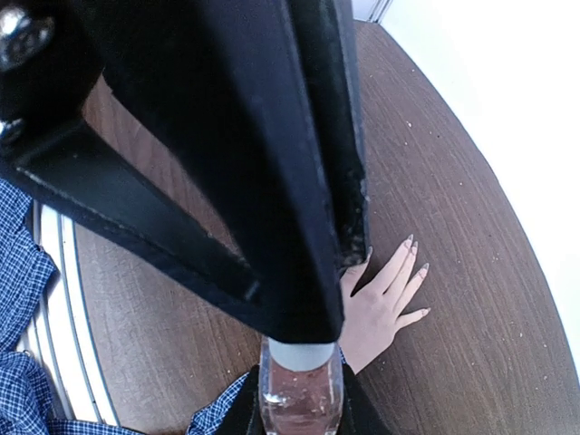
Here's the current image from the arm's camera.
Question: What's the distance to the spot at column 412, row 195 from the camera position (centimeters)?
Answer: 43.1

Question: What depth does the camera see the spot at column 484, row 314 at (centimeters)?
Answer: 37.7

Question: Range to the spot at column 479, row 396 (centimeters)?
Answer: 31.6

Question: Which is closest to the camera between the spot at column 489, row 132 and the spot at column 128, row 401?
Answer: spot at column 128, row 401

